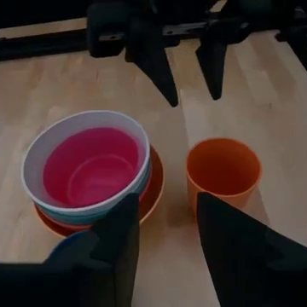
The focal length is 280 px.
Sideways adjustment for the magenta-pink bowl at column 92, row 169? (in inches) Digits only. Use signs: + is right.
-3
What's the distance from my viewpoint to the magenta-pink bowl at column 92, row 169? (in inches) Digits only.
15
